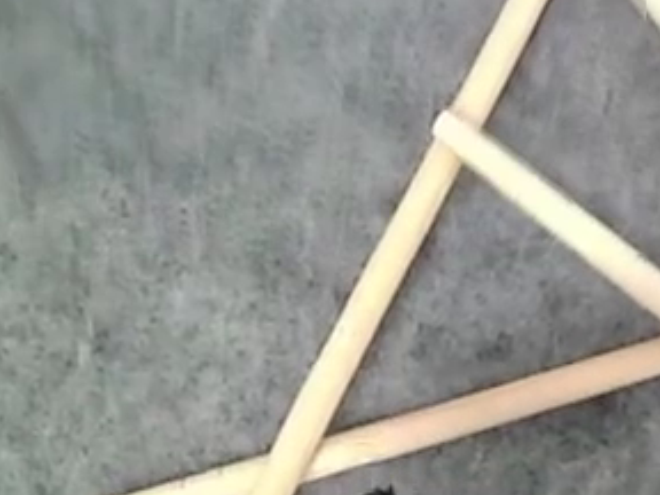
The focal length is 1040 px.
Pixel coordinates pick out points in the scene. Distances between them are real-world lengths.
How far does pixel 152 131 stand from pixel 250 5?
0.026 metres

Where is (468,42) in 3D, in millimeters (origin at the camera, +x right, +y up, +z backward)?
(23, 33, -171)

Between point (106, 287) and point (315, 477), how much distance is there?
44 mm

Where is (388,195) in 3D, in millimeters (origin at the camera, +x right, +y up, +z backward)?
(9, 8, -167)

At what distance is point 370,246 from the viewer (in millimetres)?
165

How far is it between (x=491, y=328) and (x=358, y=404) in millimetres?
24

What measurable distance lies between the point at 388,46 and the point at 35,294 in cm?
6.8

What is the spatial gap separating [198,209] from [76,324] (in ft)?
0.084

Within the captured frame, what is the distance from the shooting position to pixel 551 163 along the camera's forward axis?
167mm

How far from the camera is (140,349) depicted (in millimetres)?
164

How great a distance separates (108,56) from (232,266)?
0.128ft

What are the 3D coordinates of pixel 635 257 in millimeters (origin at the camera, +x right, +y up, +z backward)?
(48, -1, -159)

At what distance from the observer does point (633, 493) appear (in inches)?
6.08

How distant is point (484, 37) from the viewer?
17.1 cm

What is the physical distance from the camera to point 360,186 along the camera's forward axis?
0.167 metres

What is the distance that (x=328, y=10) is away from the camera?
0.174 m

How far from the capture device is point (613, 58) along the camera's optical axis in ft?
0.557

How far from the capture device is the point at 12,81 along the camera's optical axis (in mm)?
174
